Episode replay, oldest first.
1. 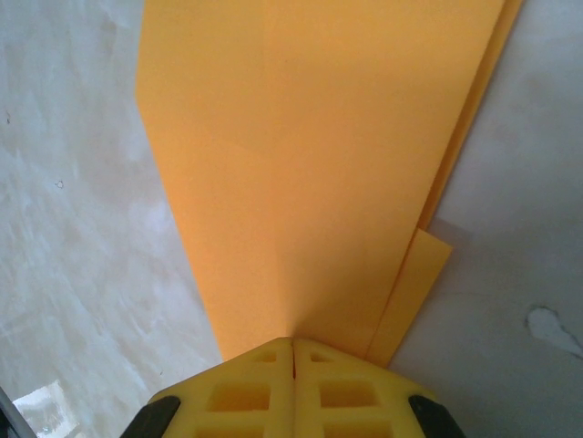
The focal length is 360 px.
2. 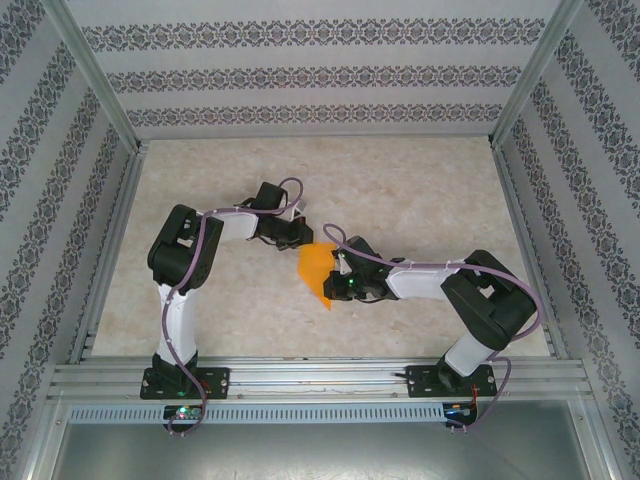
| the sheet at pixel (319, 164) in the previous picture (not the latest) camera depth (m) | 0.075 |
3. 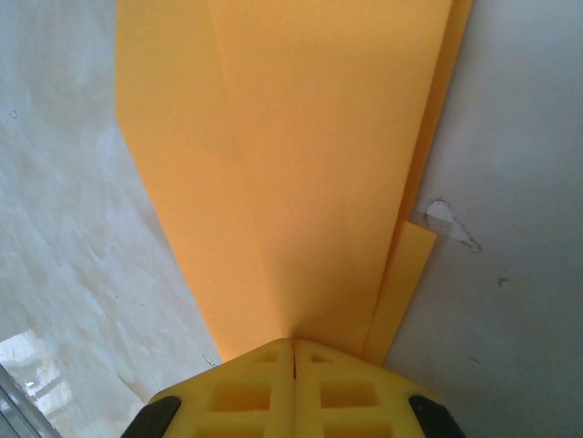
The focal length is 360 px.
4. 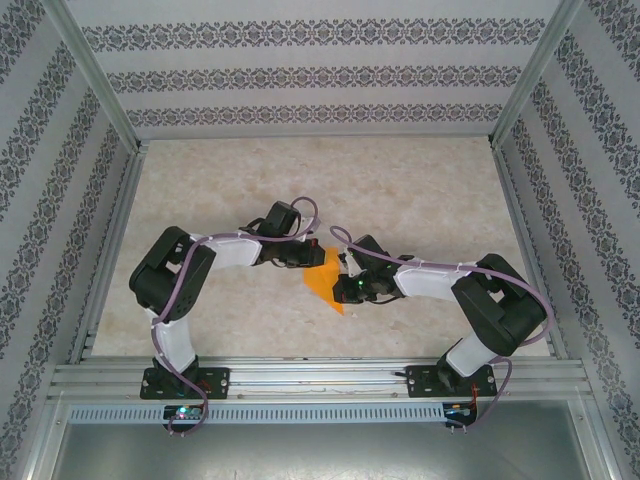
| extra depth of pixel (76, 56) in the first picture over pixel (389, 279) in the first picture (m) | 0.062 |
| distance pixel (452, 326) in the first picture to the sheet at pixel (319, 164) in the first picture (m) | 0.042 |
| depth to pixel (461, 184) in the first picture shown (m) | 0.066 |
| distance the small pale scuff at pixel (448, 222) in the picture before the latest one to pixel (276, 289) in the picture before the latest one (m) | 0.045 |
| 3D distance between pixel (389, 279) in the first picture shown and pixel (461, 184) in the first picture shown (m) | 0.023 |
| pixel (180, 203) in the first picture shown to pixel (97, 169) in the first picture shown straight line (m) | 0.053 |
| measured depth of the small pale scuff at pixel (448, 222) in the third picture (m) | 0.067 |
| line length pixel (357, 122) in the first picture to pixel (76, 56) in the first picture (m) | 0.122 |
